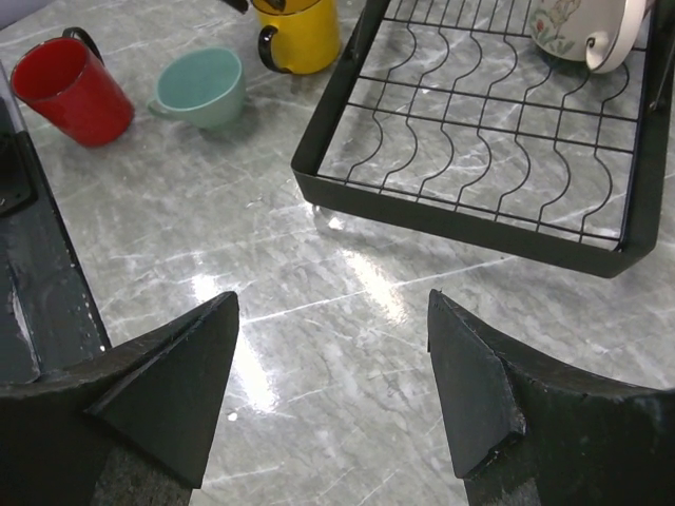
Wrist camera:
[request] If the photo were mistakenly rotated 180 degrees and then flipped left-to-right, which side of centre would the teal-glazed mug at x=200, y=90 be on, left or right?
[reply] left
[request] To centre the teal-glazed mug at x=200, y=90, which direction would be productive to pan, left or right?
[reply] left
